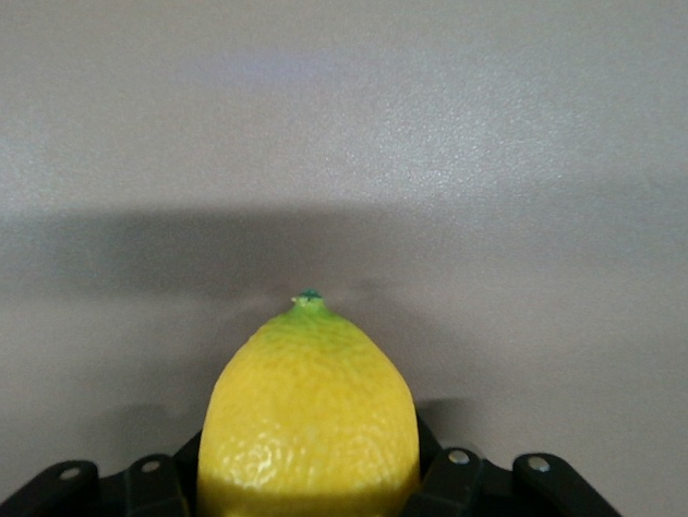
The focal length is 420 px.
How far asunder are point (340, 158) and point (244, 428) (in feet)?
0.276

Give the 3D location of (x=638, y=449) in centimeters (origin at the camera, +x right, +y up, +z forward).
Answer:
(10.8, -7.0, 15.2)

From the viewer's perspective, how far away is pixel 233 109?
134 millimetres

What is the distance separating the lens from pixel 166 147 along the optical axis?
13.5cm

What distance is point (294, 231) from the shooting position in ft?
0.458

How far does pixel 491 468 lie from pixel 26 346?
6.06 inches

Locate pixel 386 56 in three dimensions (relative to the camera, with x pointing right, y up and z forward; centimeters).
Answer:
(1.3, 6.3, 13.2)

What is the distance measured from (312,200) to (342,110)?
30 millimetres

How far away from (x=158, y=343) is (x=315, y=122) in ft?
0.299

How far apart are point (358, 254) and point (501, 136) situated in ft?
0.197

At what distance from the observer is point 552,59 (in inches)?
5.20

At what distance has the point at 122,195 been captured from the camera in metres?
0.138

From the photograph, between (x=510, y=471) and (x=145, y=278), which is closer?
(x=510, y=471)

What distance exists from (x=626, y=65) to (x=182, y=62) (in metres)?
0.141

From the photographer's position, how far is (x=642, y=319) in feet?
0.474

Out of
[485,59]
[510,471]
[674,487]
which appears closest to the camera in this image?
[510,471]

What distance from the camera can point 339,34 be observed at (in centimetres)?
13.1

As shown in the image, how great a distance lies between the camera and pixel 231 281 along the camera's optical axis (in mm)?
142

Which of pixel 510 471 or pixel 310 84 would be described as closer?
pixel 510 471

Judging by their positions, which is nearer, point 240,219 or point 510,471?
point 510,471

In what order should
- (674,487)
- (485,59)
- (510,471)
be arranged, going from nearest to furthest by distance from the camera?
(510,471), (485,59), (674,487)

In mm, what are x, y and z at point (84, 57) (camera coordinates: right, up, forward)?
(-81, 63, 131)

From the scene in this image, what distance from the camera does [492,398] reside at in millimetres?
148
